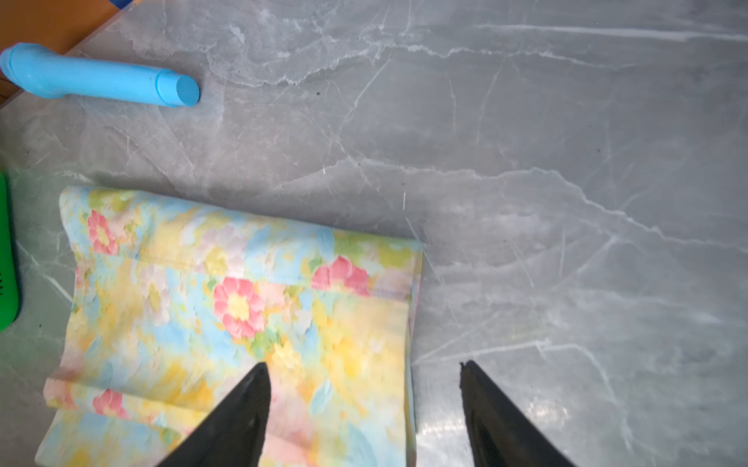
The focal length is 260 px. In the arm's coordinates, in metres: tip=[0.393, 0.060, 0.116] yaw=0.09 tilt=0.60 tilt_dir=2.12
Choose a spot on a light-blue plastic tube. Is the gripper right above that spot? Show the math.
Light-blue plastic tube: pixel (159, 90)
Going straight down, the gripper lands at: (392, 325)
Error right in the image ≈ -0.211 m
Error up in the image ≈ 0.175 m
Image right, in the arm's axes = (cos(yaw), sin(yaw)) = (cos(0.09), sin(0.09)) = (0.996, 0.090)
Image up, in the arm's axes = (-sin(yaw), cos(yaw)) = (-0.090, 0.996)
Move = error right * image right + error up * image up = -0.211 * (0.996, 0.090) + 0.175 * (-0.090, 0.996) = (-0.226, 0.155) m
New position = tip + move = (0.393, 0.060) + (-0.226, 0.155) = (0.167, 0.215) m
Length of the move = sqrt((-0.226)^2 + 0.155^2) = 0.274 m
Lined up (within 0.02 m)? 0.274 >= 0.02, so no
